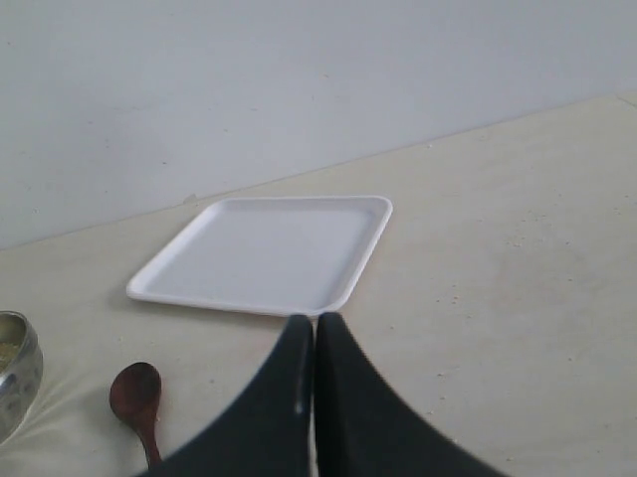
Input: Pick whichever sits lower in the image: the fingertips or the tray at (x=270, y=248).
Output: the fingertips
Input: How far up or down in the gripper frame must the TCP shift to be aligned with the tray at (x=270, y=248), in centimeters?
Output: 15.0 centimeters down
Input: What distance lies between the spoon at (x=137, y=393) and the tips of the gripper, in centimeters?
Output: approximately 32.1 centimeters
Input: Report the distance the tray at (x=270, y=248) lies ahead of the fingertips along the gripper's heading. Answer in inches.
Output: approximately 15.6 inches
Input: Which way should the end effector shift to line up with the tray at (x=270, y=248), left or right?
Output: left
